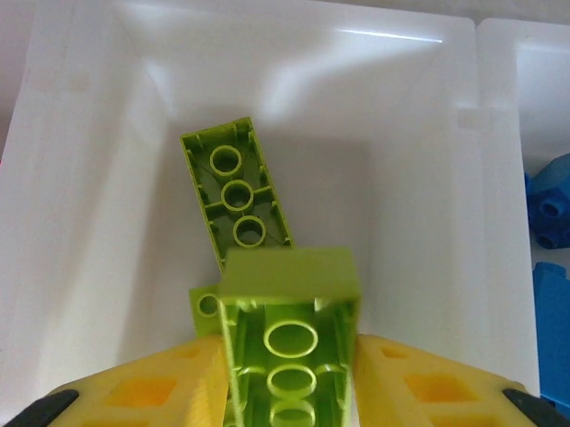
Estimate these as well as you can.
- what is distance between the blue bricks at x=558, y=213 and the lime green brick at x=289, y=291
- 142 mm.
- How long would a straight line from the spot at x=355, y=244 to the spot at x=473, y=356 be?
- 84 mm.
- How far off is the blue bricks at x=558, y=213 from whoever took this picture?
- 157 mm.
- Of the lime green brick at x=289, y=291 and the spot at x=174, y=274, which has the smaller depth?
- The lime green brick at x=289, y=291.
